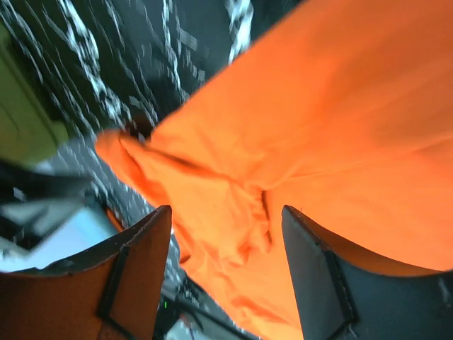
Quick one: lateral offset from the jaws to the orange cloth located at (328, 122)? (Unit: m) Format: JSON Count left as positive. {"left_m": -0.059}
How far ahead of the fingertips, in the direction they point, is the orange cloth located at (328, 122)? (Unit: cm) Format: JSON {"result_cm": 4.4}
